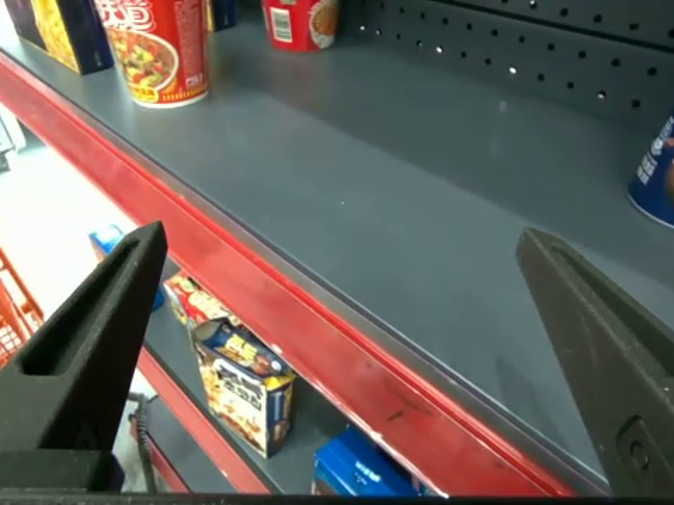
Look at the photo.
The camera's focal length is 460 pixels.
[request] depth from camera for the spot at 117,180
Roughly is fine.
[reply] 36 centimeters
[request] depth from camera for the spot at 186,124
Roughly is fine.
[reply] 37 centimeters
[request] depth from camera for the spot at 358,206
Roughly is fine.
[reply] 30 centimeters
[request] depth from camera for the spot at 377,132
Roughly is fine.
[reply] 36 centimeters
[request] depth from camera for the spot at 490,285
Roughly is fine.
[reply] 26 centimeters
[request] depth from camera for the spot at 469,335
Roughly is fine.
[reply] 23 centimeters
